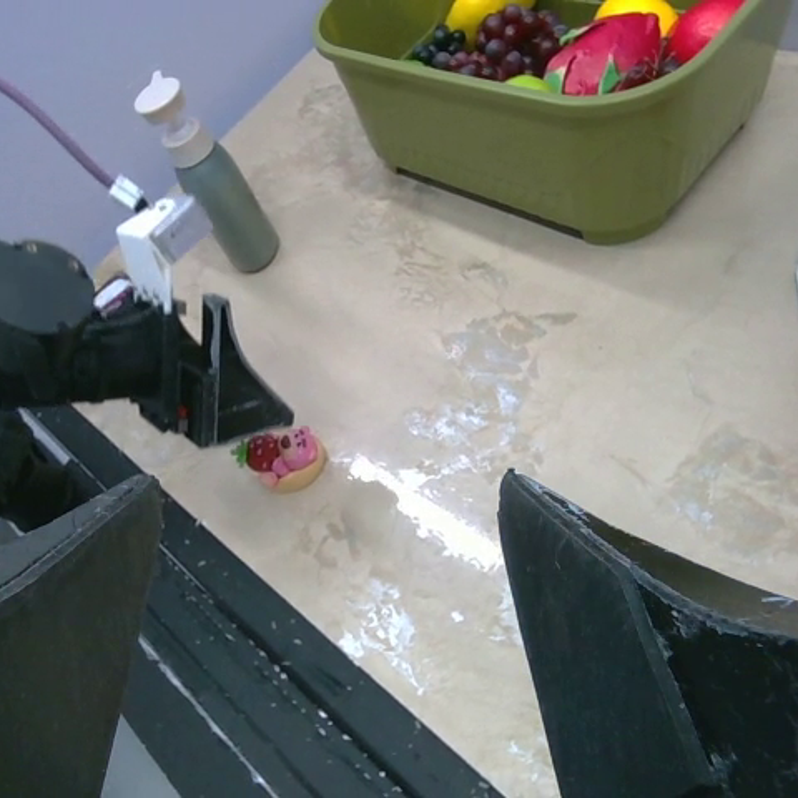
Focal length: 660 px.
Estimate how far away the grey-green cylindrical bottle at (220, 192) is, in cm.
65.1
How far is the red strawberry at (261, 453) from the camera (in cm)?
54.8
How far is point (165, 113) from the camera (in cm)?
58.8
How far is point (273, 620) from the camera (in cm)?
51.7
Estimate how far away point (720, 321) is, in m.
0.51
